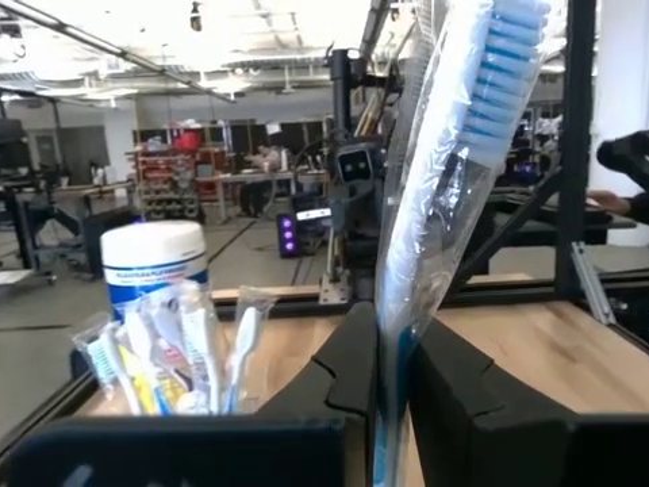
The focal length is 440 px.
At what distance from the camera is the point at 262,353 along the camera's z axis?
649mm

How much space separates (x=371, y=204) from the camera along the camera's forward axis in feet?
1.938

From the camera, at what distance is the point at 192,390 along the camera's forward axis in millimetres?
335

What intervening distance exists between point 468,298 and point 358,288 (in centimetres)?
20.9

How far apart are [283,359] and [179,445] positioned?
0.615m

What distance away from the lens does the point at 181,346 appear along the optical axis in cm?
36.2

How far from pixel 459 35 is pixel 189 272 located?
466mm

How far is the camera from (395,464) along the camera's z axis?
0.300 ft

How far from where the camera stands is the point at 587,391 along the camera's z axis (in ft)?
1.647

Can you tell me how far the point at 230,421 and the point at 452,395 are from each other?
4.0cm

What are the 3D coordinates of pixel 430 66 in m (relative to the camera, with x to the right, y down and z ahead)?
(0.018, -0.030, 0.075)

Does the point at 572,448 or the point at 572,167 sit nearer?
the point at 572,448

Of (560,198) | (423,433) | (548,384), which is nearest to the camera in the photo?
(423,433)

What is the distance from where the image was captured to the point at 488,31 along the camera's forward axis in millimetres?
71

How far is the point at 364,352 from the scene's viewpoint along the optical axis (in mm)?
78

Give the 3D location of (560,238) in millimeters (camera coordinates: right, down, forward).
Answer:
(420, -9, 755)
